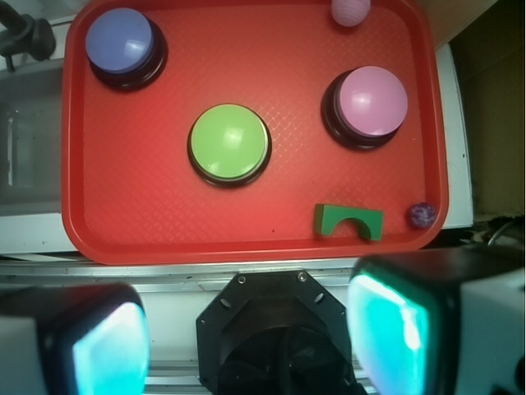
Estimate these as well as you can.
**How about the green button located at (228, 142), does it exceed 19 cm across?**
no

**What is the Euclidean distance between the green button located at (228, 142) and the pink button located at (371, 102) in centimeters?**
about 14.8 cm

